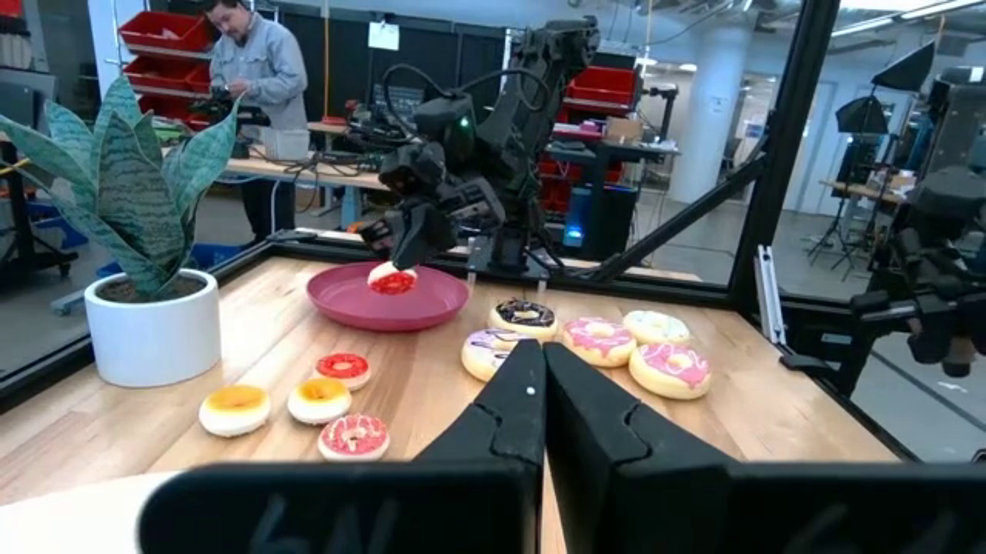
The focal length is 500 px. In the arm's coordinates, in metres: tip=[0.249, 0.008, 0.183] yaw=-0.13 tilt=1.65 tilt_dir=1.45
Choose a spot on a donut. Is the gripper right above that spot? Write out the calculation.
Donut: at (669, 368)
Spot straight below the gripper: below the image
Gap right in the image ≈ 0.180 m
Gap up in the image ≈ 0.353 m
Image right, in the arm's axes = (cos(yaw), sin(yaw)) = (cos(-0.13), sin(-0.13)) = (0.992, -0.130)
Image up, in the arm's axes = (-sin(yaw), cos(yaw)) = (0.130, 0.992)
Move = gap right × image right + gap up × image up = 0.180 × (0.992, -0.130) + 0.353 × (0.130, 0.992) = (0.224, 0.327) m
Goal = tip + move = (0.249, 0.008) + (0.224, 0.327) = (0.473, 0.335) m
Length of the move = √(0.224² + 0.327²) = 0.396 m
Lined up (within 0.02 m)? 0.396 ≥ 0.02, so no
